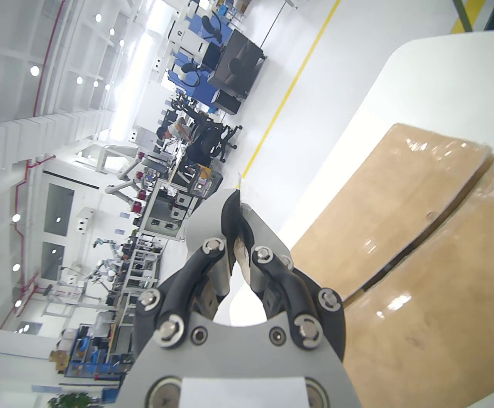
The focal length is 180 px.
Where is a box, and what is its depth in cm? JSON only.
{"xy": [405, 232], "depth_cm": 19.2}
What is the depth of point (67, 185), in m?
5.424
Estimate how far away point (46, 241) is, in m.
5.390
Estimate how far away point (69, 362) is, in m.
3.568
